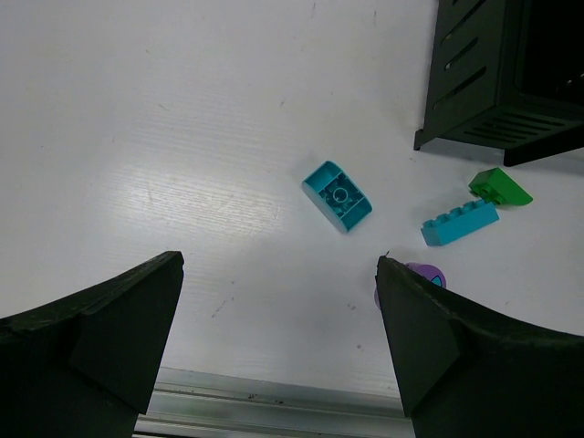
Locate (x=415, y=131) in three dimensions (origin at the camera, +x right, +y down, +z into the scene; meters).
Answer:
(0.127, -0.093, 0.368)

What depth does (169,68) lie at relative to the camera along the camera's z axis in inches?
13.74

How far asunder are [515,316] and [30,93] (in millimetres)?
529

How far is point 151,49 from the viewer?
34.8 cm

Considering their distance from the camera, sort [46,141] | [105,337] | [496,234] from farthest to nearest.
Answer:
[496,234] → [46,141] → [105,337]

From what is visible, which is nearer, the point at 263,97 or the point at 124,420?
the point at 124,420

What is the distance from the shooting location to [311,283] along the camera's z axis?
1.155ft

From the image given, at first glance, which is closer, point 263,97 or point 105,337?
point 105,337

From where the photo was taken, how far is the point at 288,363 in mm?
347

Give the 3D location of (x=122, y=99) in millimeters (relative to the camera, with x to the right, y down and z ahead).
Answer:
(-164, -119, 344)

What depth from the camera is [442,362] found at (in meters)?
0.085

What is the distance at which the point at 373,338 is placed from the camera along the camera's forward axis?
355 millimetres

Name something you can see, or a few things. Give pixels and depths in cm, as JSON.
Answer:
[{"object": "teal brick", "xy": [337, 194], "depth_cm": 32.9}]

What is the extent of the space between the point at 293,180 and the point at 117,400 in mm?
278

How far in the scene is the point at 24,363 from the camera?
0.063 meters

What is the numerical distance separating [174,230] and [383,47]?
28.1 cm

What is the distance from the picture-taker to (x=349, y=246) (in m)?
0.357

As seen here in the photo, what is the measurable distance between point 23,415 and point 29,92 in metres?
0.372
